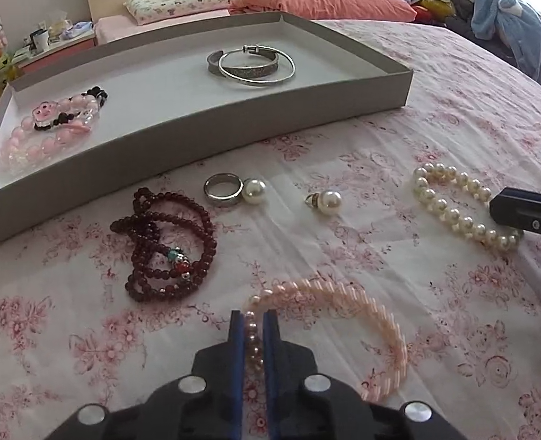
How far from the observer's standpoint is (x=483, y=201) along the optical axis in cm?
18.2

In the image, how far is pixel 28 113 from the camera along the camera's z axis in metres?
0.244

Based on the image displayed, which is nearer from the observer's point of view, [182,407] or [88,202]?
[182,407]

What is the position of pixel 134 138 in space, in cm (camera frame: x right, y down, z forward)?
(-6.9, -4.3, 15.5)

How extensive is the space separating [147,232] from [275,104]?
10.4 cm

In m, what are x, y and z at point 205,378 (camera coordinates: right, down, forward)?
(-0.017, 0.042, 0.077)

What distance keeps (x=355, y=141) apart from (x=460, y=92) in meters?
0.198

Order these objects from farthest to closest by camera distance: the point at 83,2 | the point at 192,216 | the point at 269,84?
the point at 83,2 > the point at 269,84 > the point at 192,216

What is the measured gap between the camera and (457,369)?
0.372ft

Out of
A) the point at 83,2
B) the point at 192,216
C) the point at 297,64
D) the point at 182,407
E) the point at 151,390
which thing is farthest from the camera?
the point at 83,2

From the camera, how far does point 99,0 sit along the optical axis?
143.4cm

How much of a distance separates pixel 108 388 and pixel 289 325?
78 millimetres

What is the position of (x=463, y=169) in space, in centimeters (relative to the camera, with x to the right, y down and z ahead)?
(13.9, -3.8, 20.2)

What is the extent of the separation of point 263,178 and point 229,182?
0.064 feet

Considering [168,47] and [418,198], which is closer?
[418,198]

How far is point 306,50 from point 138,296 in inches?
12.13

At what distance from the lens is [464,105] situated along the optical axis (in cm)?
27.3

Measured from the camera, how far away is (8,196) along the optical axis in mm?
131

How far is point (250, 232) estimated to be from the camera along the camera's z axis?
0.158 meters

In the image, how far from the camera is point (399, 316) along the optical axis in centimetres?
13.1

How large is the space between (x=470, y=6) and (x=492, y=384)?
2221 millimetres

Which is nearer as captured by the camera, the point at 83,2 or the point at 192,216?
the point at 192,216

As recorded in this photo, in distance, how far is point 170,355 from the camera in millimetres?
116
